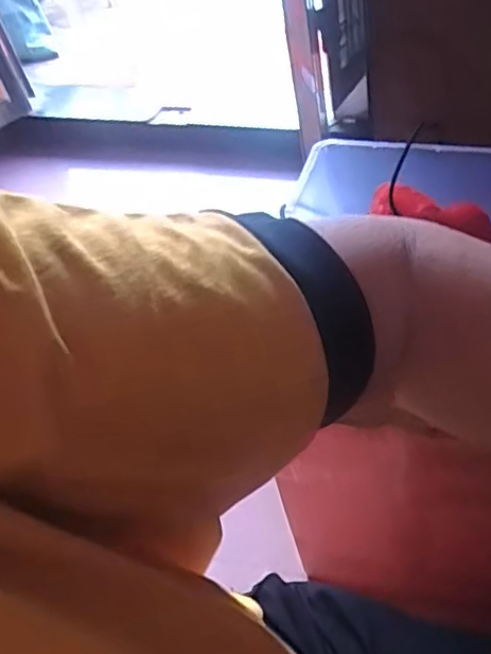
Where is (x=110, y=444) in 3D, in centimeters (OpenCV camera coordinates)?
(-3.6, 3.3, 18.7)

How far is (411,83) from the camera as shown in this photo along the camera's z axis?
1.741 meters

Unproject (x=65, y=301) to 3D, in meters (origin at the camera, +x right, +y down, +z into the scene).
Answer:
(-0.046, -0.007, 0.180)

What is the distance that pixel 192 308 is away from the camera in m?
0.200

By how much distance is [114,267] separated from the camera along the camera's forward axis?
0.634 feet

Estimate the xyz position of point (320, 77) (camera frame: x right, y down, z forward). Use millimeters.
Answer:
(225, -706, 1794)

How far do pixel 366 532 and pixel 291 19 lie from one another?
4.213 ft

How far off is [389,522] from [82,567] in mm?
677

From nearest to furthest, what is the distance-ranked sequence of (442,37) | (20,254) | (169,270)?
(20,254) < (169,270) < (442,37)

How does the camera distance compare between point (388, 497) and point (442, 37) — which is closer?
point (388, 497)

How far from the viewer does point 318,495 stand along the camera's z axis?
2.579ft

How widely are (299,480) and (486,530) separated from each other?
0.810 feet

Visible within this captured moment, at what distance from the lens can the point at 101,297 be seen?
18.7cm

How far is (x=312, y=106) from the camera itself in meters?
1.810

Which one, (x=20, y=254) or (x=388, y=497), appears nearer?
(x=20, y=254)

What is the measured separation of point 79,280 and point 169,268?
0.094 feet

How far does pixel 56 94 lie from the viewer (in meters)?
2.353

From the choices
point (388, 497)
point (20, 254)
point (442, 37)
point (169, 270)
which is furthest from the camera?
point (442, 37)

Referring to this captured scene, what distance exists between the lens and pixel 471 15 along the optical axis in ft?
5.133

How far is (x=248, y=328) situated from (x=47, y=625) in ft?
0.325

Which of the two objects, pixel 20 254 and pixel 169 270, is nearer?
pixel 20 254

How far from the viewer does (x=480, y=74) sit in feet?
5.462

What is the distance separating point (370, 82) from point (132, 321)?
1.793 metres
